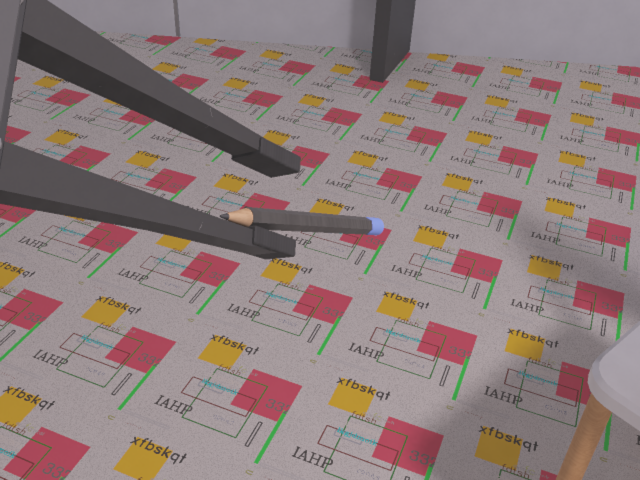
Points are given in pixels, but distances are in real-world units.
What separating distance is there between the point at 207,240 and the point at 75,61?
0.06 metres

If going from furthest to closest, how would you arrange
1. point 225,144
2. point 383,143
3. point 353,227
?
point 383,143, point 353,227, point 225,144

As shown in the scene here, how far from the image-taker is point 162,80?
19.2 centimetres

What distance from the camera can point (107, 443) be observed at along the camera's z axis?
1234 millimetres

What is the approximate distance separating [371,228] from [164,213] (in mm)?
111

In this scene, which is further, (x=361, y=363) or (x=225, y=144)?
(x=361, y=363)

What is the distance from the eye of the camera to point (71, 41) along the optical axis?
0.17 m

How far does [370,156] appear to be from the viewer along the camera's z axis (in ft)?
6.74

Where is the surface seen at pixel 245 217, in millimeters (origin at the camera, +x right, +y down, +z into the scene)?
(-23, -7, 220)

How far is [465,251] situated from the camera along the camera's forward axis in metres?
1.71

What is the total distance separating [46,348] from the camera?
140.5 centimetres

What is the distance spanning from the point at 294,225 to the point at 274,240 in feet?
0.06

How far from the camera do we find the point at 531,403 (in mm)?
1345

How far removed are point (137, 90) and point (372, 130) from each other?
202.8 cm

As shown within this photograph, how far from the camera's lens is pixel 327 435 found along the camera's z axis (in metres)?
1.27

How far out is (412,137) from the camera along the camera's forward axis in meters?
2.15

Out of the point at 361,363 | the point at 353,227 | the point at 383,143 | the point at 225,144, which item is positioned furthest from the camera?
the point at 383,143

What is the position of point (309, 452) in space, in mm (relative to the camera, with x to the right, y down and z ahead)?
(-18, 371, 1236)

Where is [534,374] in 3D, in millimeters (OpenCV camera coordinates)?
(425, 267, 1404)

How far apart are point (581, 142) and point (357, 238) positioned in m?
0.89

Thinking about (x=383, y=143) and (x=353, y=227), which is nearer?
(x=353, y=227)

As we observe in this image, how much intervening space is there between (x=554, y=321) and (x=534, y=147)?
77.2cm

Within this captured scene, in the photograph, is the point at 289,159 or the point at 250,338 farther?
the point at 250,338
